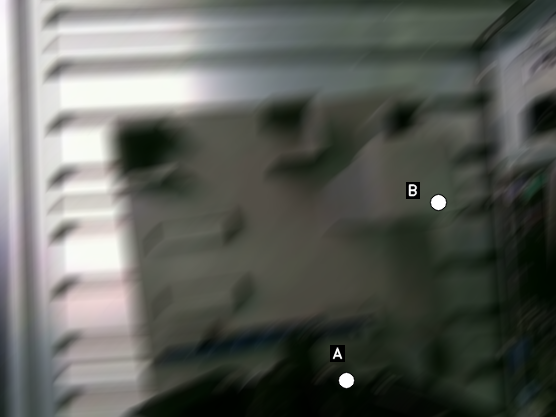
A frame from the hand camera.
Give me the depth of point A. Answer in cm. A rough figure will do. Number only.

11

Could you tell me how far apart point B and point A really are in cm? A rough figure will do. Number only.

6

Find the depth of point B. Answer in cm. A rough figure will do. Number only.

11

